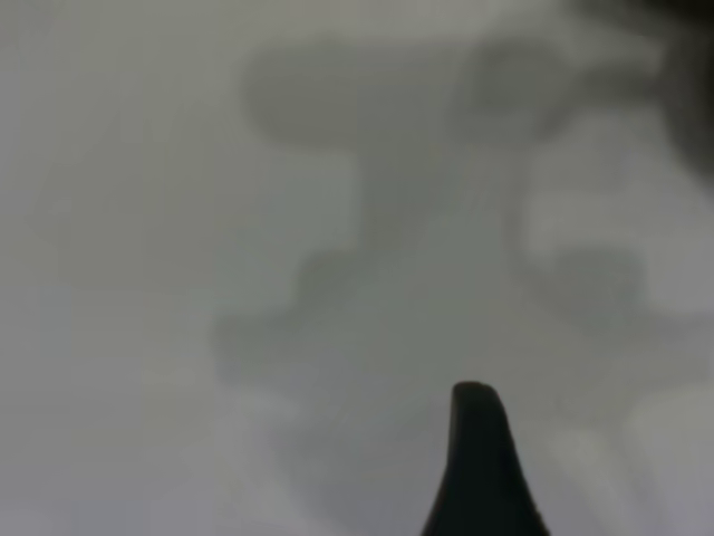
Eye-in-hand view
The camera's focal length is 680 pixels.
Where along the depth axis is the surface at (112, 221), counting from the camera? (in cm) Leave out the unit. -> 22.5
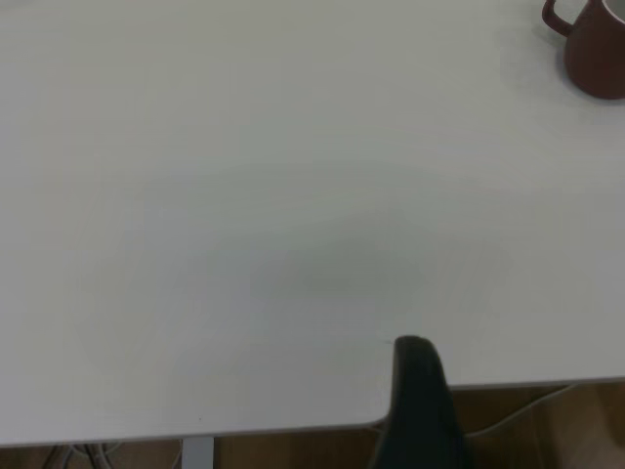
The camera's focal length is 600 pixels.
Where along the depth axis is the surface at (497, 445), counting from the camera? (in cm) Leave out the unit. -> 124.3
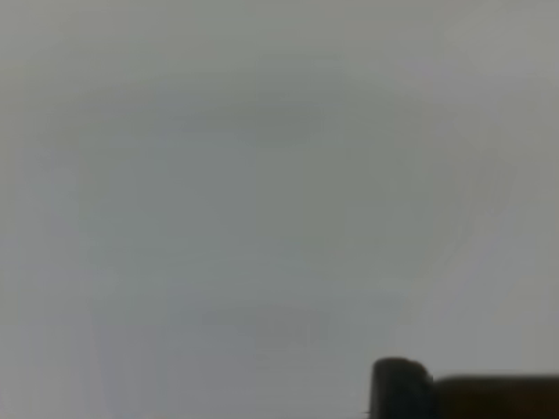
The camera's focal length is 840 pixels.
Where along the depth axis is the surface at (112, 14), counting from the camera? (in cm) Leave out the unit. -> 51.1
